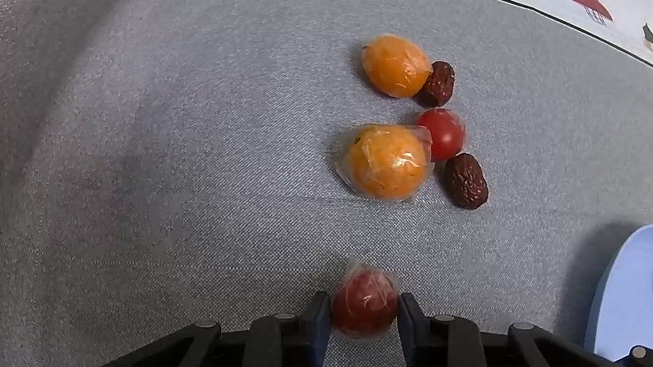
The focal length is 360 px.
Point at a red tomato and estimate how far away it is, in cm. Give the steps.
Pixel: (446, 128)
Edge pixels: (434, 108), (453, 156)
Apparent size = √((453 − 434)² + (156 − 108)²) = 52 px
Actual size ≈ 2.9 cm
Depth = focal length × actual size / apparent size = 360 × 2.9 / 52 = 20.1 cm
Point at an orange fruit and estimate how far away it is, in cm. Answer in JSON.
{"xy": [397, 66], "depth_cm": 19.4}
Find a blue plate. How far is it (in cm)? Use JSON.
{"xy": [628, 315], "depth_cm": 21.5}
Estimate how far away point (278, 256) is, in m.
0.173
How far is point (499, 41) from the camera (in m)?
0.261
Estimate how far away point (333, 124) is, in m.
0.201
